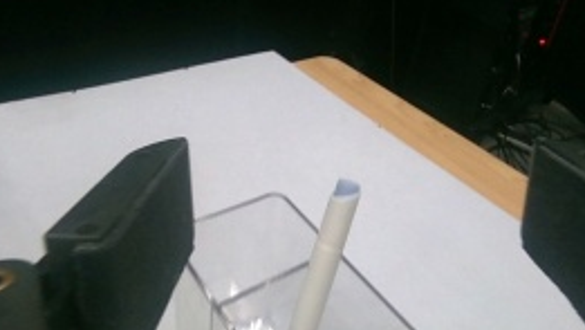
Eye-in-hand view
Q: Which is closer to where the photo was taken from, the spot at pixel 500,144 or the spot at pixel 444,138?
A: spot at pixel 444,138
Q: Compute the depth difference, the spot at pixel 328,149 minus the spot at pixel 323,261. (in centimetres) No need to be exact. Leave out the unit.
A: 26
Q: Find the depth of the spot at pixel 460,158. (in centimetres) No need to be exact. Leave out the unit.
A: 52
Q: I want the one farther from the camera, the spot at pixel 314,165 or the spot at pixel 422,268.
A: spot at pixel 314,165
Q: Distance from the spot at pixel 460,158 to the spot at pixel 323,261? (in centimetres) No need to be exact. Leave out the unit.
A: 35
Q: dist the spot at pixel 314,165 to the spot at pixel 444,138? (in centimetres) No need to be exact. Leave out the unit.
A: 18
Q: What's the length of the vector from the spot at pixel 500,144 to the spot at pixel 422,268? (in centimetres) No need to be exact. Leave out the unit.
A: 168
